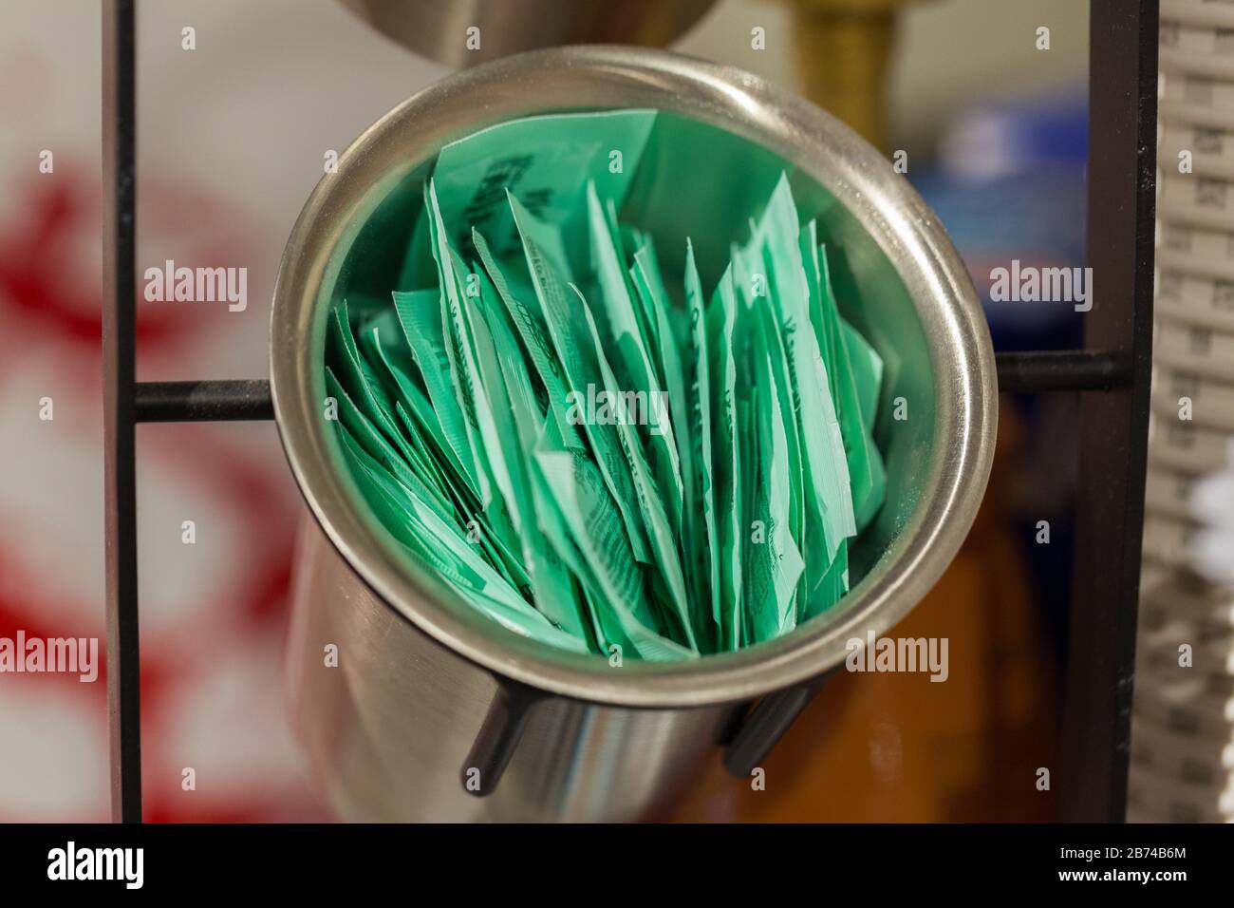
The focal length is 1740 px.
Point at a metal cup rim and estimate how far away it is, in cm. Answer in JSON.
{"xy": [729, 114], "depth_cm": 28.2}
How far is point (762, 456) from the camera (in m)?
0.285
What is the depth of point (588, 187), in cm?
29.6
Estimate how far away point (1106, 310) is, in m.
0.317
